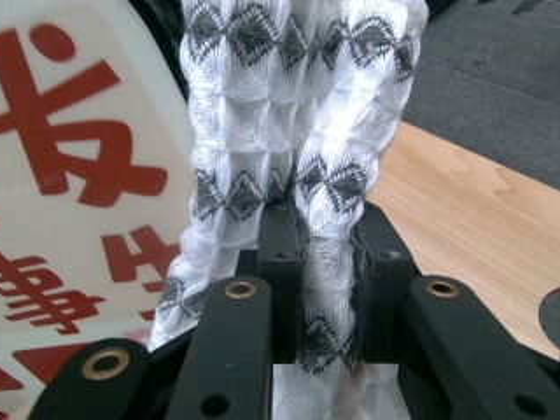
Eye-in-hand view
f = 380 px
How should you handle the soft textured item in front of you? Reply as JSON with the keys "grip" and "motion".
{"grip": "firm enough to stop the fabric slipping, without snagging the weave", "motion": "lift slowly and smoothly, letting the loose folds hang freely"}
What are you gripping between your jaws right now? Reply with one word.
Cloth
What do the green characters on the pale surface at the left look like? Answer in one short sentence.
The characters on the pale surface are red, not green, and they are bold and thick.
What distance separates the spot at pixel <254, 147> from the spot at pixel <307, 154>? Answer in cm. Just the number.
1.2
Compute the depth of the cloth at <294, 132> in camera coordinates. Answer in cm. Just the number.
9.0
What's the camera's distance to the spot at pixel <534, 23>? Answer in cm. Just the number.
121.9
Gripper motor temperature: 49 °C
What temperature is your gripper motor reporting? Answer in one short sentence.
My gripper motor is reporting 49 °C.
Kindly provide the distance between the cloth at <294, 132> and the spot at pixel <357, 364>. Answer in cm. Just the number.
5.5
